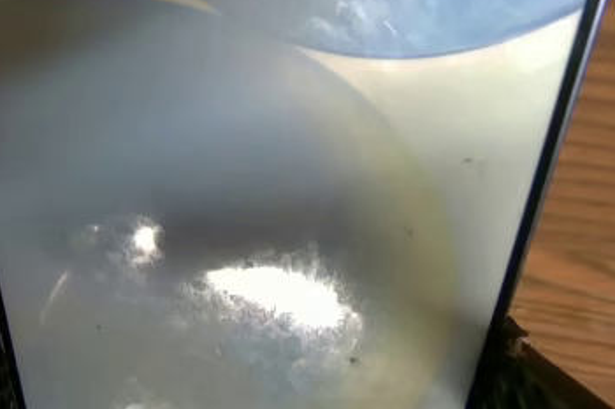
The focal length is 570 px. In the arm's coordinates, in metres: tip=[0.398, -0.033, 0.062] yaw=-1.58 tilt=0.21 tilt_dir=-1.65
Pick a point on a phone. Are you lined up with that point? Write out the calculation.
Phone: pixel (262, 37)
Going straight down, the gripper lands at: (217, 366)
Offset right in the picture ≈ 0.003 m
Offset up in the picture ≈ 0.057 m
Picture right, in the arm's axes = (cos(yaw), sin(yaw)) = (cos(-1.58), sin(-1.58)) = (-0.009, -1.000)
Picture up, in the arm's axes = (-sin(yaw), cos(yaw)) = (1.000, -0.009)
Move = offset right × picture right + offset up × picture up = 0.003 × (-0.009, -1.000) + 0.057 × (1.000, -0.009) = (0.057, -0.004) m
Target = tip + move = (0.398, -0.033) + (0.057, -0.004) = (0.455, -0.037) m
Distance to move = √(0.057² + (-0.004)²) = 0.057 m
Lined up (within 0.02 m)? 0.057 ≥ 0.02, so no
